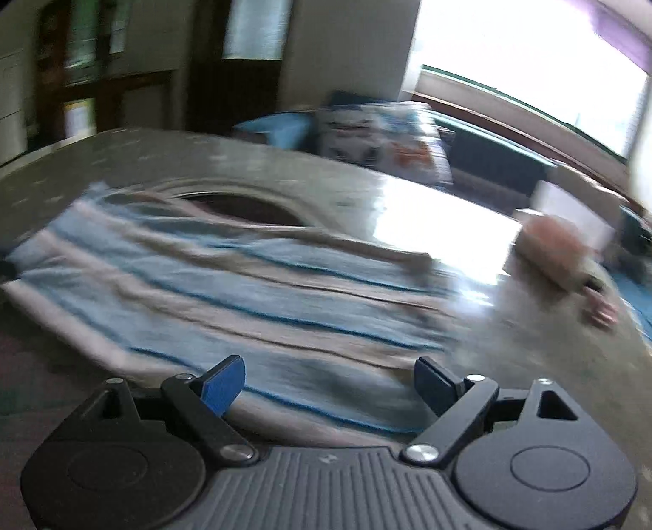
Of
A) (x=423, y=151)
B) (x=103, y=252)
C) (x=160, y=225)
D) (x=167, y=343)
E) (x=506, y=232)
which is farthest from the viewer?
(x=423, y=151)

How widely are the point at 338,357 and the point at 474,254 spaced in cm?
25.7

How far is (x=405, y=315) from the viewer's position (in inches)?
9.87

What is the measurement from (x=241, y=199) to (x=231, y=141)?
0.279 metres

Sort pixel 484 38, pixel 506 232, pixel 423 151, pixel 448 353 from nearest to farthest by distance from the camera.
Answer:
1. pixel 448 353
2. pixel 506 232
3. pixel 423 151
4. pixel 484 38

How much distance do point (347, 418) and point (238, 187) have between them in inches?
13.49

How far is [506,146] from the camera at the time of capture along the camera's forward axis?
1514mm

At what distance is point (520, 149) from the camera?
5.062 ft

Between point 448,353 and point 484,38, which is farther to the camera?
point 484,38

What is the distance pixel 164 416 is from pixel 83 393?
13.1 cm

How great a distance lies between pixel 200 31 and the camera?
5.967ft

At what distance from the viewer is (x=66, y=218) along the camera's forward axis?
27.0 cm

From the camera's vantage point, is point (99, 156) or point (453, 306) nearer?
point (453, 306)

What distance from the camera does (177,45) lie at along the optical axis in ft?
6.013

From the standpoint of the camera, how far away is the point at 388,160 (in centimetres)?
141.3

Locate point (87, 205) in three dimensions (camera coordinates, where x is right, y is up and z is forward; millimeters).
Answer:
(-297, 79, 309)

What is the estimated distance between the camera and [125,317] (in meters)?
0.201

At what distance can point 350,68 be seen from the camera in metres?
1.695

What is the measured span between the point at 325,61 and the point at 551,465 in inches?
83.95

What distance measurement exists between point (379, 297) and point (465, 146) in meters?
1.689

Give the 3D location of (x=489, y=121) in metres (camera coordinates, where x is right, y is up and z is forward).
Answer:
(1.127, 1.018, 1.831)

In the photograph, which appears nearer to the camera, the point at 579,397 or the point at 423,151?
the point at 579,397

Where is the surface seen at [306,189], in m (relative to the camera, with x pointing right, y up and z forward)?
(-0.028, 0.106, 0.435)
